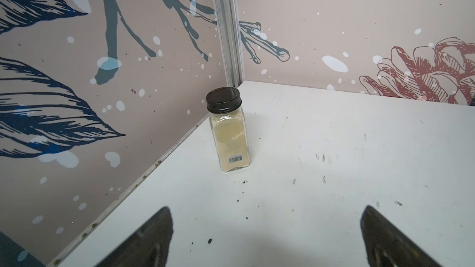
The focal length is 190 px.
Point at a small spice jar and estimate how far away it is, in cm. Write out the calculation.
Position in the image: (224, 101)
Edge pixels: (221, 87), (235, 168)
Span in the image = √((235 − 221)² + (168 − 87)²) = 82 px
Physical span ≈ 10.7 cm
Distance = focal length × physical span / span in the image = 190 × 10.7 / 82 = 24.8 cm
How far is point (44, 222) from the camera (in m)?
0.225
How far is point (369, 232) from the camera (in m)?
0.086
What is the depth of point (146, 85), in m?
0.326
